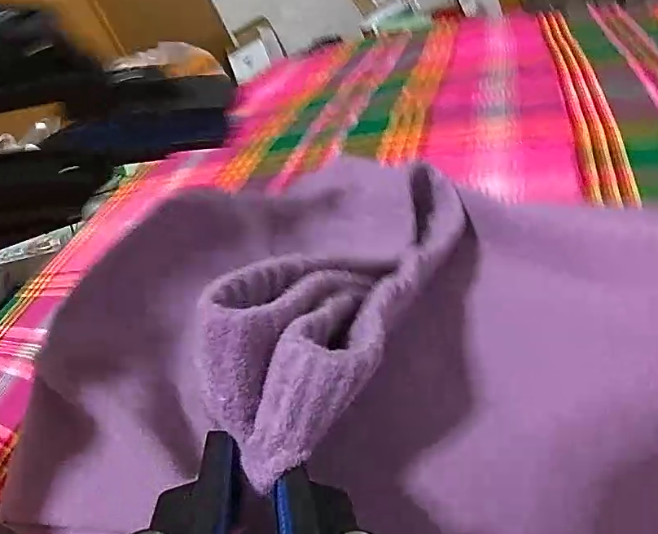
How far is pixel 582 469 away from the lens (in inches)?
4.86

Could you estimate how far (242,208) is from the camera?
210mm

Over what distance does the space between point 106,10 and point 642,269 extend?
141.3 centimetres

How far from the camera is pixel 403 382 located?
15.8cm

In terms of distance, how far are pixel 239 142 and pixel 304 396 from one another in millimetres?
382

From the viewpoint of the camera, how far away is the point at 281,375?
0.419 feet

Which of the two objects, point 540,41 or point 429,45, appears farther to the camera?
point 429,45

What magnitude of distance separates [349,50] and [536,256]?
0.517 meters

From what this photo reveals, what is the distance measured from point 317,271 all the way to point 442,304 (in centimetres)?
5.0

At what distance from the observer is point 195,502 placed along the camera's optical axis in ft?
0.287

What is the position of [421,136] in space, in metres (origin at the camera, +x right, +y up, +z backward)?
(0.066, 0.092, -0.339)

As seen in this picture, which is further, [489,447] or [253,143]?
[253,143]

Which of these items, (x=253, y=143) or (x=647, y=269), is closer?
(x=647, y=269)

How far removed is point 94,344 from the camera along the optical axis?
169 mm

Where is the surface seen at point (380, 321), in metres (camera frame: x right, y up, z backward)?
(0.015, -0.016, -0.146)

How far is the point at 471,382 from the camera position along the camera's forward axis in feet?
0.509

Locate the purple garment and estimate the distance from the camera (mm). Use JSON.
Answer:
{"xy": [588, 361], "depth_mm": 148}

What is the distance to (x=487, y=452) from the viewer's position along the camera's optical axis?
0.135 meters
